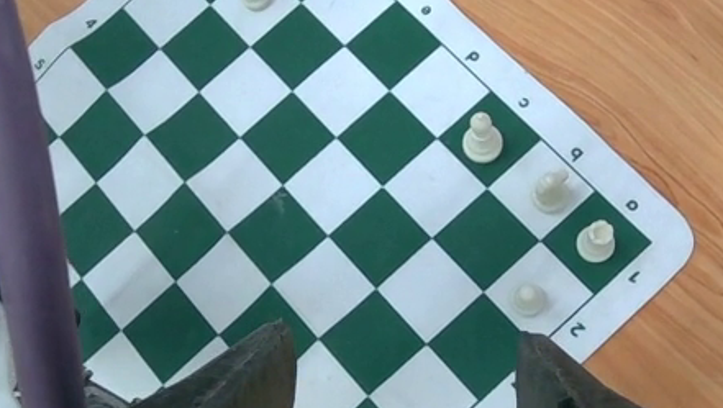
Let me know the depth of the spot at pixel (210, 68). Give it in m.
0.399 m or so.
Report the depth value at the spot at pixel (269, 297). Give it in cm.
Around 35.5 cm.
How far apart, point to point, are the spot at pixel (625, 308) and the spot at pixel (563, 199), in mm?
Just about 59 mm.
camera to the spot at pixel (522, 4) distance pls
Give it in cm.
It's 37.1 cm away.
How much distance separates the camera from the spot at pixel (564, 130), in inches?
13.6 in.
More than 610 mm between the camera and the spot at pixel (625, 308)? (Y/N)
N
